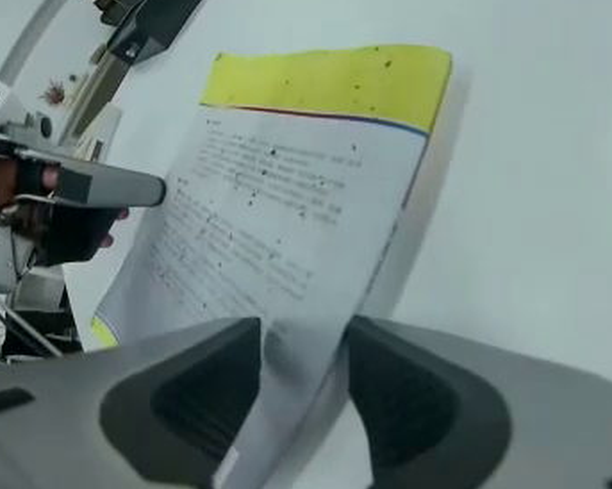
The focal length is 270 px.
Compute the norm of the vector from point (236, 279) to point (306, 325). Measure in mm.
~46 mm
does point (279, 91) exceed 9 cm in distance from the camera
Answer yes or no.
yes
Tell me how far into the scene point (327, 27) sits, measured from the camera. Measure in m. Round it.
~0.16 m
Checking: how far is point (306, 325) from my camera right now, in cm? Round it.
~11 cm
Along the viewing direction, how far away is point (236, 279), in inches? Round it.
~5 in
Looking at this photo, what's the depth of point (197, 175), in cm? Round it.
~18 cm
